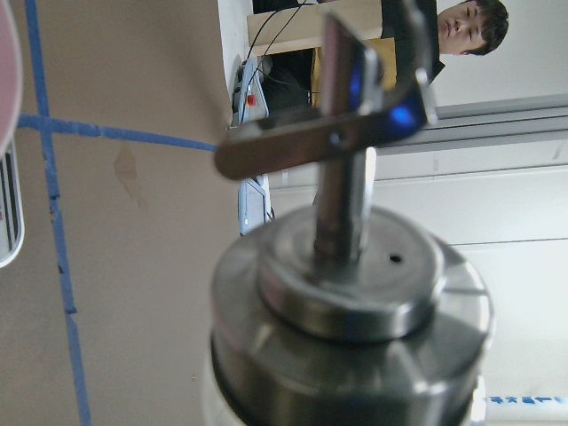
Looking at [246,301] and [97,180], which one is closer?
[246,301]

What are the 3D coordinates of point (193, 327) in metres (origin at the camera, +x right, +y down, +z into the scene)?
(-0.106, 0.134, 0.476)

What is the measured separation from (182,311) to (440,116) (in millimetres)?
450

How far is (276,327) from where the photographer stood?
114 millimetres

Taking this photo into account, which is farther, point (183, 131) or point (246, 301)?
point (183, 131)

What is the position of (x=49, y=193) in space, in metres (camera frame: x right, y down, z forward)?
(-0.156, -0.012, 0.271)

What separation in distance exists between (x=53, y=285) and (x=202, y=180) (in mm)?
283

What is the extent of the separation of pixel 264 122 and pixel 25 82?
209 millimetres

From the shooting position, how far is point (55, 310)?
27.0 centimetres

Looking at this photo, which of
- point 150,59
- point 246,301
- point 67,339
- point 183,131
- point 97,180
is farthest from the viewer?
point 183,131

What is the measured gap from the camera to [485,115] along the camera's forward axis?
23.34 inches

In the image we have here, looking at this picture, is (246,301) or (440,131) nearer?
(246,301)

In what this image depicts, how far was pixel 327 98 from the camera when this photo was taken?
0.115 metres

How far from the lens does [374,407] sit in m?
0.098

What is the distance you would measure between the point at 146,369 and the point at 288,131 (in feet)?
1.083

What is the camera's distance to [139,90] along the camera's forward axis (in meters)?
0.395

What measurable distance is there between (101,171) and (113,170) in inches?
0.61

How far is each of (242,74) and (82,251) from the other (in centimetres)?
87.0

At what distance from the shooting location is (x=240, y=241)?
14.4cm

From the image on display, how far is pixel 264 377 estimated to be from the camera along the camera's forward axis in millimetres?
105

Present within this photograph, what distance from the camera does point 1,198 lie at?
0.211m

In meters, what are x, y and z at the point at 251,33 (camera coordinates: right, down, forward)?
(-0.101, -0.540, 1.241)

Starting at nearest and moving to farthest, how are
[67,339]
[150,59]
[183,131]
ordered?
[67,339], [150,59], [183,131]
